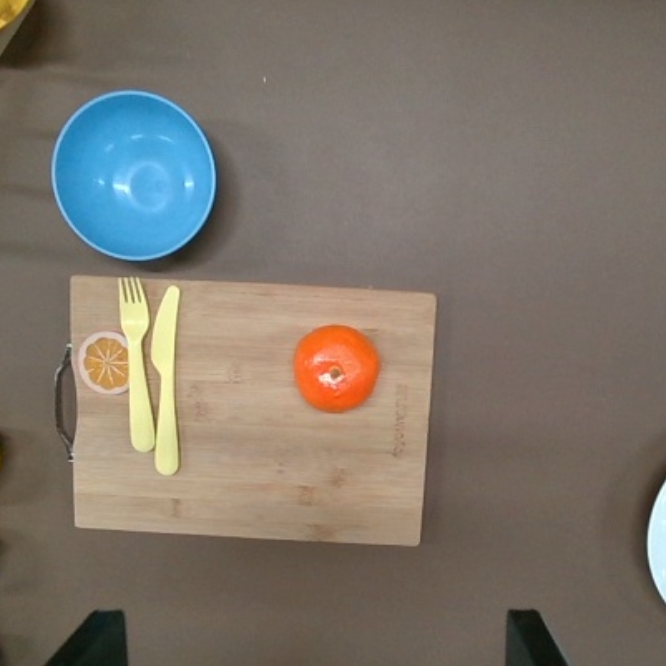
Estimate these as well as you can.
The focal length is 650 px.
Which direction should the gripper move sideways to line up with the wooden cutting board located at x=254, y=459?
left
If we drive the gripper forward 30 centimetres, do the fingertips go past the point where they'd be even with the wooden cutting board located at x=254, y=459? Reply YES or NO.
NO
